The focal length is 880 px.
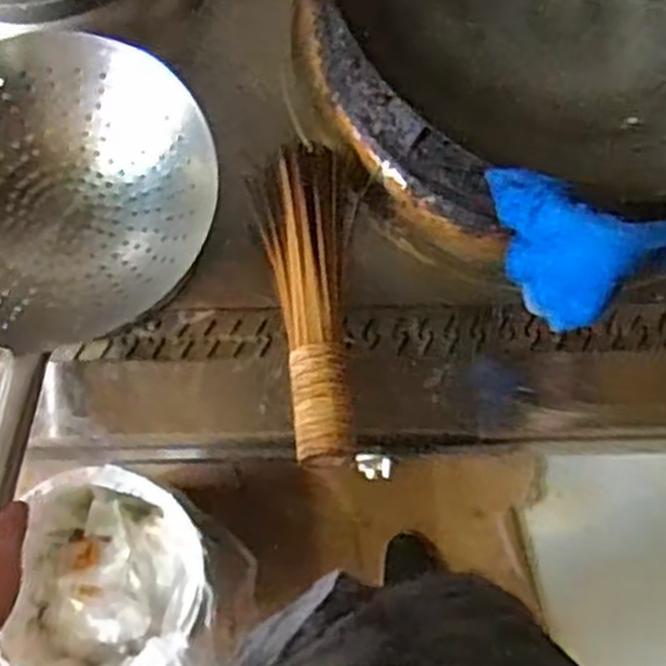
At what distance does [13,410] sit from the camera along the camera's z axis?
2.328ft

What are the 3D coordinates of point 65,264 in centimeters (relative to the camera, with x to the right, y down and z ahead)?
(-26.5, -6.8, 86.0)

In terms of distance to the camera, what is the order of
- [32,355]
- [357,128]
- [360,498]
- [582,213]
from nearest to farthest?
[582,213]
[32,355]
[357,128]
[360,498]

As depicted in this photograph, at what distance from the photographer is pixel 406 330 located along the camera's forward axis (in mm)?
859

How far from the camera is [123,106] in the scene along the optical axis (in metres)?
0.823

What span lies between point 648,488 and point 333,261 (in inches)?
42.34

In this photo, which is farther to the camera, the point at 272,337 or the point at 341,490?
the point at 341,490

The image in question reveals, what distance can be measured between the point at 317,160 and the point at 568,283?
10.52 inches

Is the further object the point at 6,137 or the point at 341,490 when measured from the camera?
the point at 341,490

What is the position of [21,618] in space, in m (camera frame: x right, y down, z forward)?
(-0.473, 0.432, 1.340)

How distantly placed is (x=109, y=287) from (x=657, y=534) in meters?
1.205

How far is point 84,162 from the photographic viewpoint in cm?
85.4

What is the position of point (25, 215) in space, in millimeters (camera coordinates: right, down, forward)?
(-305, -116, 858)

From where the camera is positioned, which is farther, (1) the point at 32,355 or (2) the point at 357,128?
(2) the point at 357,128

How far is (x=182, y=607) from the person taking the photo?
1.214m

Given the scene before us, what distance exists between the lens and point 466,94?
2.348 feet

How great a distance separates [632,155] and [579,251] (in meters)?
0.163

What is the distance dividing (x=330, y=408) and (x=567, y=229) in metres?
0.242

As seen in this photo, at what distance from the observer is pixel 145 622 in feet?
4.173

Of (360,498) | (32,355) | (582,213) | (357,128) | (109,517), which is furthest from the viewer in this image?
(360,498)

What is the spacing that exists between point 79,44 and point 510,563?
1154mm

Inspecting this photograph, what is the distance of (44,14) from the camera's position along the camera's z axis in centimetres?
85.7

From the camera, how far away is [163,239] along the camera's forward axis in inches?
32.14
